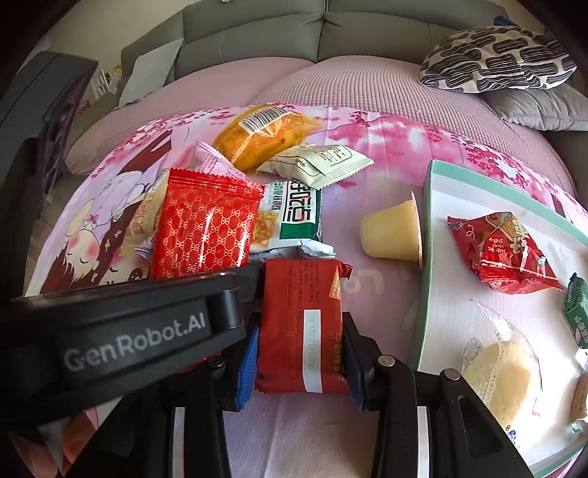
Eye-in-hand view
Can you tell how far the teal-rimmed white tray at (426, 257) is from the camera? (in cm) About 10.8 cm
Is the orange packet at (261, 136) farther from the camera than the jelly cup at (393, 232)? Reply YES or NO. YES
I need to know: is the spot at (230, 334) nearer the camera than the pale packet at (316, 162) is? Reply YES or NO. YES
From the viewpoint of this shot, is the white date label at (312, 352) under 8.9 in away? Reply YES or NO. YES
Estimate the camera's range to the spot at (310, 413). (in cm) About 9.9 cm
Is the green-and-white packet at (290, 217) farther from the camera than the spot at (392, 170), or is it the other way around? The spot at (392, 170)
